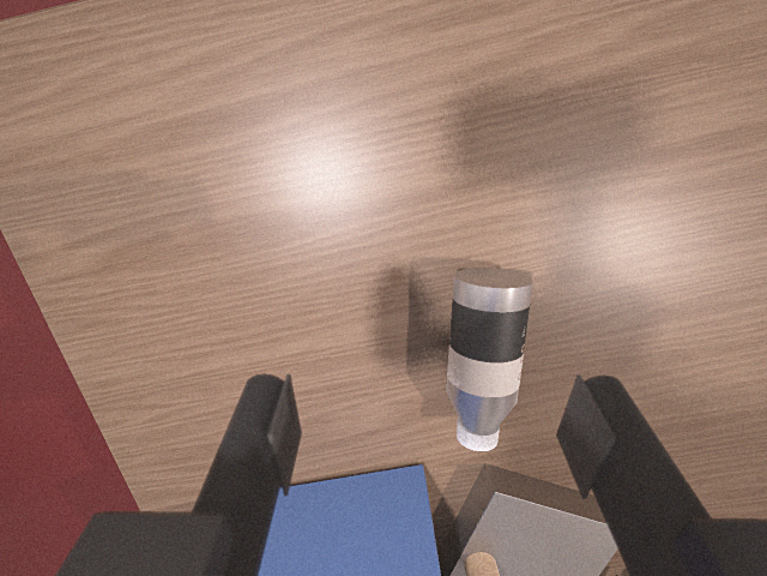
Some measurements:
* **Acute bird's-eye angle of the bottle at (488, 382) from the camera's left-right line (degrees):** 89
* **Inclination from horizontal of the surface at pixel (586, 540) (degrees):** 0
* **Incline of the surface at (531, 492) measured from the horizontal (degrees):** 90
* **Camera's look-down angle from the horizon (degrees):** 73
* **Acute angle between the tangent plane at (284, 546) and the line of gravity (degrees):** 14
